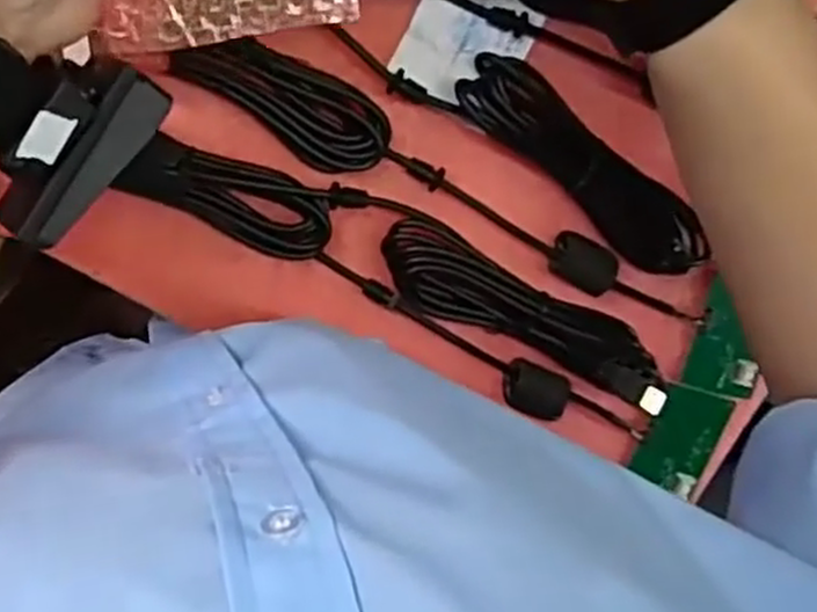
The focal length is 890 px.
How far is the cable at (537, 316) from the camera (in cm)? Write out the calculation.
Endpoints: (382, 243), (662, 385)
Actual size ≈ 15.9 cm
Apparent size = √((662 - 382)² + (385 - 243)²) = 314 px
Distance = focal length · actual size / apparent size = 890 · 15.9 / 314 = 45.1 cm
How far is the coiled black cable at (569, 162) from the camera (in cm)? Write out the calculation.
Endpoints: (474, 63), (700, 266)
Actual size ≈ 15.2 cm
Apparent size = √((700 - 474)² + (266 - 63)²) = 304 px
Distance = focal length · actual size / apparent size = 890 · 15.2 / 304 = 44.5 cm
